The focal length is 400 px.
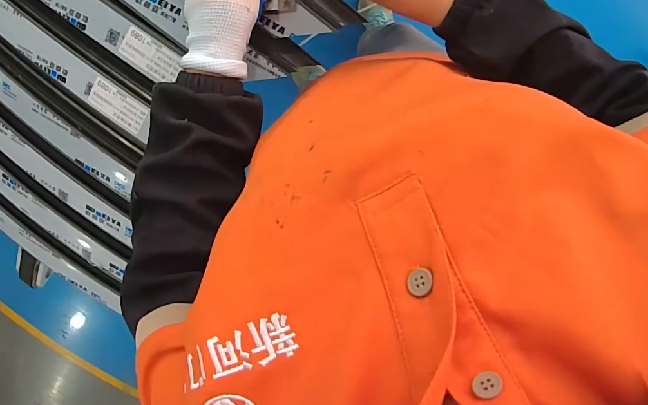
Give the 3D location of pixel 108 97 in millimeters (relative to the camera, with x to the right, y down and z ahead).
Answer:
(-224, -100, 351)

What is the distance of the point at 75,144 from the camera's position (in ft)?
1.220

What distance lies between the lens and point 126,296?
27.7cm

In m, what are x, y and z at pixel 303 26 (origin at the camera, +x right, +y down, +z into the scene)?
(-0.021, -0.156, 0.328)

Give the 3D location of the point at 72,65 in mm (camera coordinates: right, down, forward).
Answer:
(-268, -132, 334)

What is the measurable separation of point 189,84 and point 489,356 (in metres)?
0.248

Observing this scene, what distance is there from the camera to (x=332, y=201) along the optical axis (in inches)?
6.84

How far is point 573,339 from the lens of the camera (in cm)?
11.7

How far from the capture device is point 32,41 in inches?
12.47

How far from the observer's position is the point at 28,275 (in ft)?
1.741

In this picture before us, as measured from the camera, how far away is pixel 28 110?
0.351 metres

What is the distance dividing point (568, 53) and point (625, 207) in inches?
6.41

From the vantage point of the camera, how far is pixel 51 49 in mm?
323

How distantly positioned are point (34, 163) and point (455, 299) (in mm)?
480

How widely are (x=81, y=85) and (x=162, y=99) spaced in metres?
0.172

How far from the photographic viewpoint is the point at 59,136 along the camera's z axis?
1.204 feet
